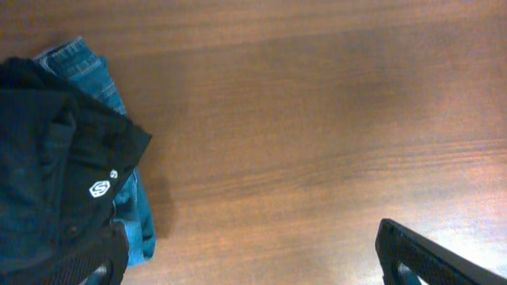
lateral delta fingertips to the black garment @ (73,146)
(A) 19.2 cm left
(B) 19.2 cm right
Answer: A
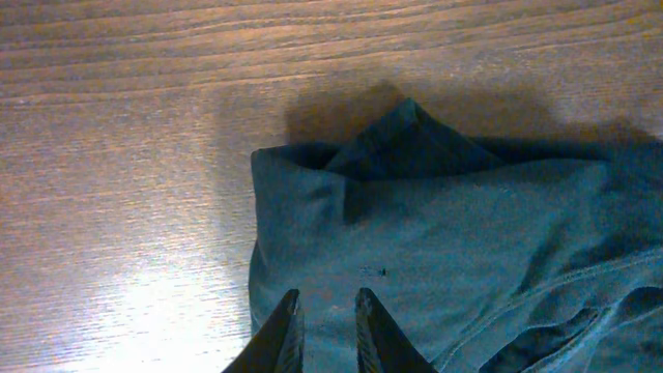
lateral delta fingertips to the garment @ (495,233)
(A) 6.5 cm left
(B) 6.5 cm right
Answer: B
